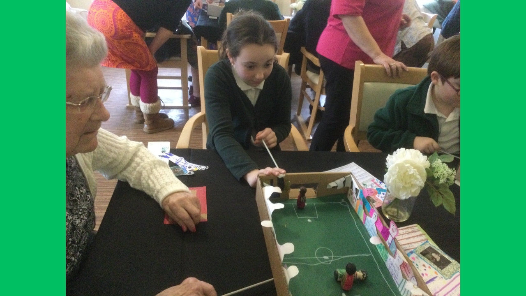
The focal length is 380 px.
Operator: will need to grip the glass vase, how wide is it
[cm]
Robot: 7.3
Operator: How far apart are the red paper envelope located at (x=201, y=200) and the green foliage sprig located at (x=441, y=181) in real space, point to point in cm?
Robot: 54.4
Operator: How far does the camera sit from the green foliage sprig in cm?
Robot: 79.6
